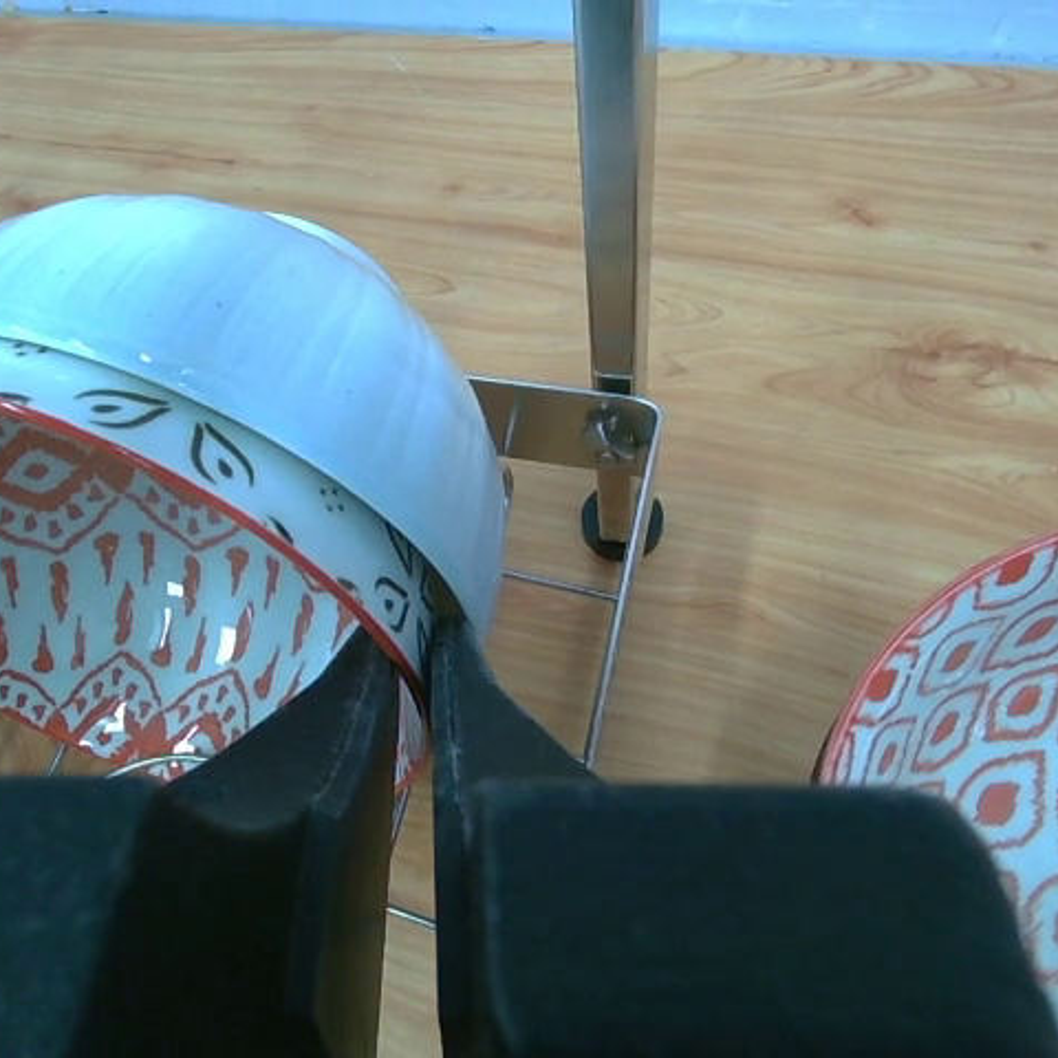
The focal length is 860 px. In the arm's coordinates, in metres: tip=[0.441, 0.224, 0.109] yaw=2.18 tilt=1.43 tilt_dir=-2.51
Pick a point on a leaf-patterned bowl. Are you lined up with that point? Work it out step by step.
Leaf-patterned bowl: pixel (95, 552)
Where the gripper would land if it went straight down: (417, 636)
Error right in the picture ≈ -0.071 m
Error up in the picture ≈ 0.028 m
Picture right, in the arm's axes = (cos(yaw), sin(yaw)) = (cos(2.18), sin(2.18)) = (-0.572, 0.820)
Picture up, in the arm's axes = (-sin(yaw), cos(yaw)) = (-0.820, -0.572)
Move = error right · picture right + error up · picture up = -0.071 · (-0.572, 0.820) + 0.028 · (-0.820, -0.572) = (0.018, -0.074) m
Target = tip + move = (0.441, 0.224) + (0.018, -0.074) = (0.459, 0.150) m
Distance to move = √(0.018² + (-0.074)²) = 0.076 m
Lined up (within 0.02 m)? 0.076 ≥ 0.02, so no
